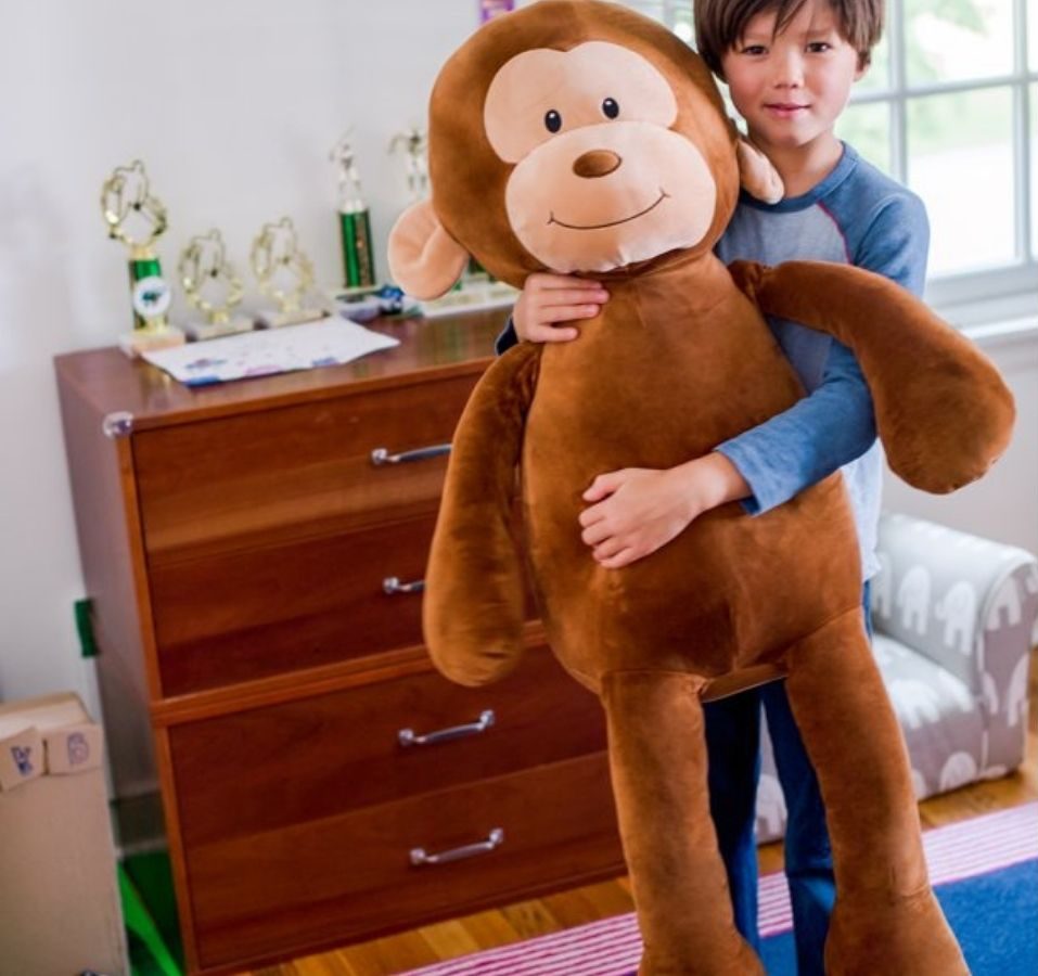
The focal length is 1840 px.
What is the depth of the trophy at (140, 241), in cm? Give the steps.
Opposite edges: (126, 164), (155, 350)
Actual size ≈ 26.1 cm
Apparent size = sqrt((155 - 126)^2 + (350 - 164)^2) = 188 px
Distance = focal length * actual size / apparent size = 1840 * 26.1 / 188 = 255.4 cm
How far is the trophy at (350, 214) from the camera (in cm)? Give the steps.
Opposite edges: (345, 139), (360, 289)
Actual size ≈ 21.9 cm
Apparent size = sqrt((360 - 345)^2 + (289 - 139)^2) = 151 px
Distance = focal length * actual size / apparent size = 1840 * 21.9 / 151 = 266.9 cm
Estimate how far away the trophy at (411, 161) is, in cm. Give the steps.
Opposite edges: (400, 132), (423, 200)
Actual size ≈ 10.6 cm
Apparent size = sqrt((423 - 400)^2 + (200 - 132)^2) = 72 px
Distance = focal length * actual size / apparent size = 1840 * 10.6 / 72 = 270.9 cm
